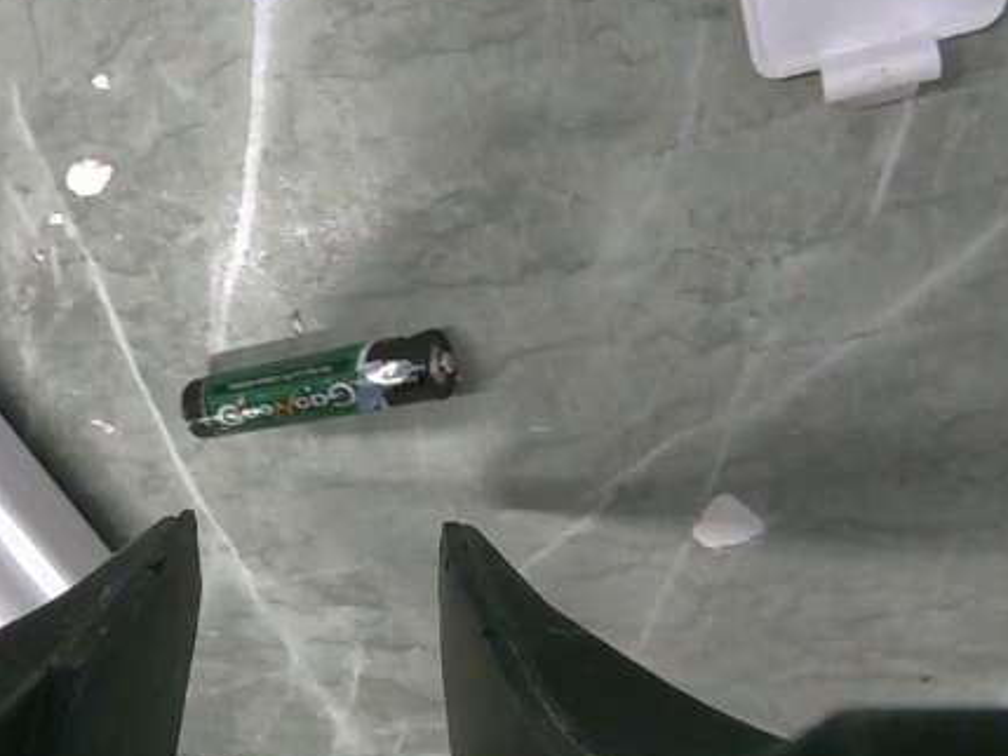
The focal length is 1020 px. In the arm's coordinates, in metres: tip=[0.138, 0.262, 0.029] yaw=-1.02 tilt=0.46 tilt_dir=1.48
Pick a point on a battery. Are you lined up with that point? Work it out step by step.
Battery: at (381, 374)
Going straight down, the gripper lands at: (362, 465)
Gap right in the picture ≈ 0.005 m
Gap up in the picture ≈ 0.022 m
Picture right, in the arm's axes = (cos(yaw), sin(yaw)) = (cos(-1.02), sin(-1.02)) = (0.523, -0.852)
Picture up, in the arm's axes = (-sin(yaw), cos(yaw)) = (0.852, 0.523)
Move = gap right × picture right + gap up × picture up = 0.005 × (0.523, -0.852) + 0.022 × (0.852, 0.523) = (0.021, 0.007) m
New position = tip + move = (0.138, 0.262) + (0.021, 0.007) = (0.159, 0.269) m
Length of the move = √(0.021² + 0.007²) = 0.022 m
Lined up (within 0.02 m)? 0.022 ≥ 0.02, so no
